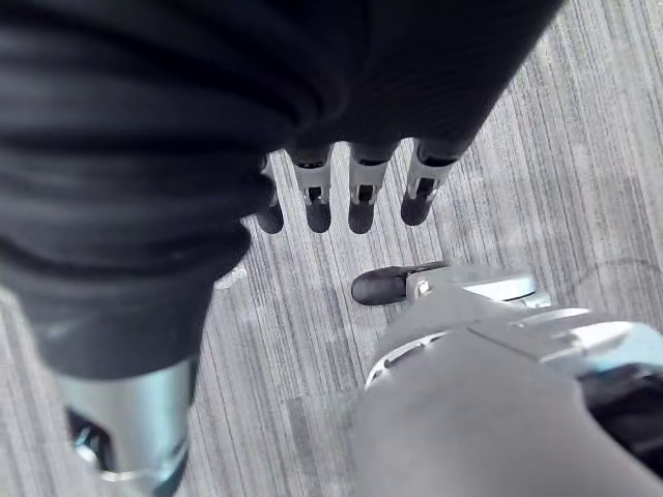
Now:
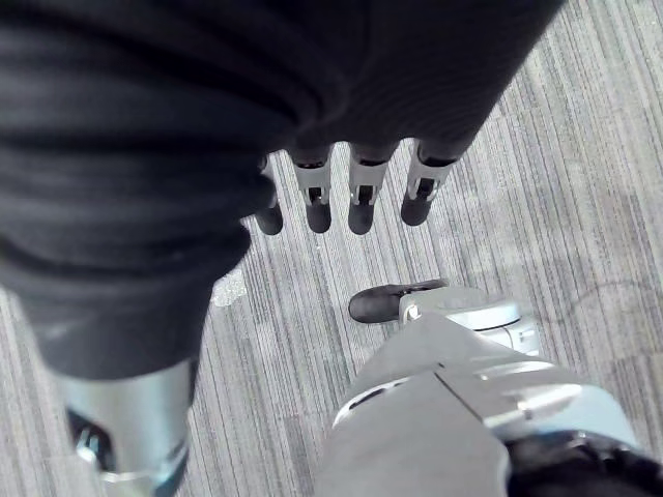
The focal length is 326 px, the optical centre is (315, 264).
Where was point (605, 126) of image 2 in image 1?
[609, 108]
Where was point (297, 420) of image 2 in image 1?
[300, 402]
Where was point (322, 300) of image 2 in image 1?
[324, 282]
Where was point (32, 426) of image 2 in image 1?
[25, 412]
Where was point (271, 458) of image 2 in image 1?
[273, 439]
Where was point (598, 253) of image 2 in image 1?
[599, 234]
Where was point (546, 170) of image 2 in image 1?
[551, 150]
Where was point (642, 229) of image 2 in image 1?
[643, 211]
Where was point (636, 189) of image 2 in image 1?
[638, 172]
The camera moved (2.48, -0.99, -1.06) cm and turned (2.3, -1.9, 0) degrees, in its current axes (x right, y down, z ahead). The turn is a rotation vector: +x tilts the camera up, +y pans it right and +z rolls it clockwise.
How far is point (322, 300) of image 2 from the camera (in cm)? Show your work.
Same point in image 1: (324, 282)
Lens distortion: small
Corrected for the turn = (324, 282) rotated by (-2.3, 1.9, 0) degrees = (335, 295)
Disparity in x = 335 - 322 = 13 px
Pixels from centre = 335 - 315 = 20 px
Depth = (focal length · move right - pixels from centre · move ahead) / disparity = (326 · 2.48 - 20 · (-1.06)) / 13 = (808.48 - (-21.2)) / 13 = 829.68 / 13 = 63.8 cm
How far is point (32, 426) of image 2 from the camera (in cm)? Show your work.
Same point in image 1: (25, 412)
Lens distortion: small
Corrected for the turn = (25, 412) rotated by (-2.3, 1.9, 0) degrees = (39, 424)
Disparity in x = 39 - 32 = 7 px, too small to triangulate
Estimated depth ≈ 81.4 cm
